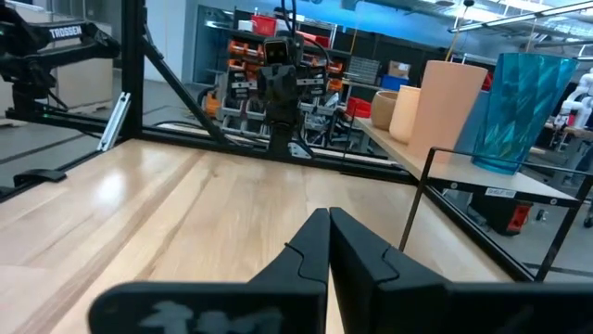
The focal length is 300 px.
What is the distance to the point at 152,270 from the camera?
328 millimetres

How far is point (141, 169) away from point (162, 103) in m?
4.73

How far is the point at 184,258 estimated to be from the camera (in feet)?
1.17

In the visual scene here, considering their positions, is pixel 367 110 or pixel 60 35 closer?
pixel 60 35

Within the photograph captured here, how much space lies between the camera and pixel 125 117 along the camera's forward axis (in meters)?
0.69

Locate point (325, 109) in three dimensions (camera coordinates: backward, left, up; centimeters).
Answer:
(-227.3, -21.2, 44.6)

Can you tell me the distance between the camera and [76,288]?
0.944 ft

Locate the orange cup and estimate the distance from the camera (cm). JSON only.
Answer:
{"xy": [447, 107], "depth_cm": 39.2}

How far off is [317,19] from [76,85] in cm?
322.9

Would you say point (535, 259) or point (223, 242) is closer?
point (223, 242)

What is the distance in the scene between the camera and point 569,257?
7.975 feet

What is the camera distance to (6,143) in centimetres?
255.4

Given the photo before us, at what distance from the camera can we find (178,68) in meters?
4.87

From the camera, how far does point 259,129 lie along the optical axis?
236.8cm

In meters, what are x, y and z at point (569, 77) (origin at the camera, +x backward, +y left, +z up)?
(-0.379, -0.346, 0.116)

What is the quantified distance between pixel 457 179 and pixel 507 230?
2794 millimetres

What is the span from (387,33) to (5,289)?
16.169ft

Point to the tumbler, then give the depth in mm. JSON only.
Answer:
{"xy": [521, 110], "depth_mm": 395}

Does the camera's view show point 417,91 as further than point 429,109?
Yes
